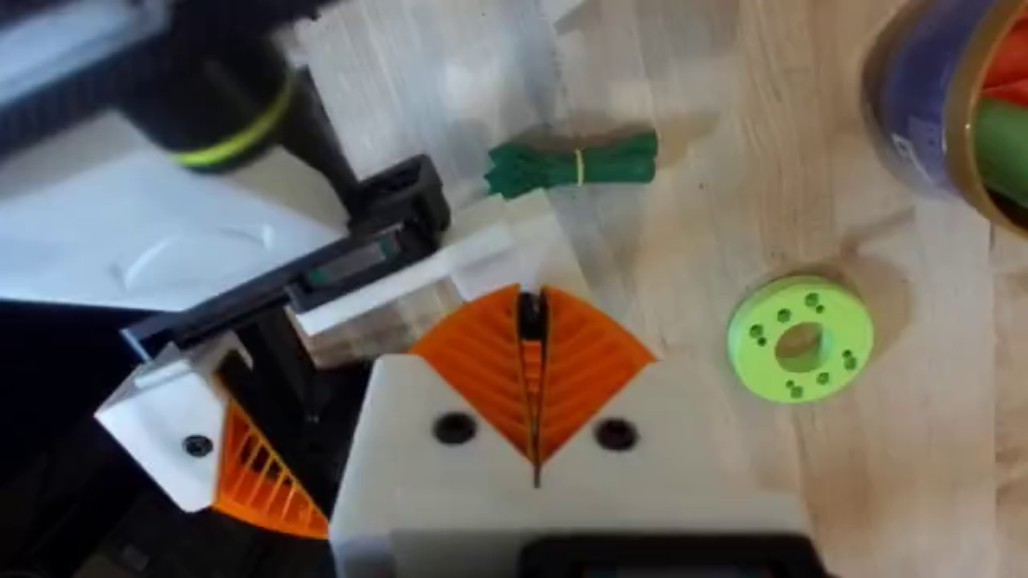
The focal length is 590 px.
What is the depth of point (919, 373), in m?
0.407
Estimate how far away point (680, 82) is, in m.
0.334
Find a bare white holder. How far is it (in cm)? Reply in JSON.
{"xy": [484, 254], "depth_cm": 17.8}
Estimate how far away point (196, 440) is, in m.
0.218
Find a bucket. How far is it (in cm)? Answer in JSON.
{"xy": [948, 97], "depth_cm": 25.5}
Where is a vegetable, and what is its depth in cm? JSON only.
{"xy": [571, 166], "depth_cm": 33.0}
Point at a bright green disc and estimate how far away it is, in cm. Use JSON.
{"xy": [802, 339], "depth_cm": 39.7}
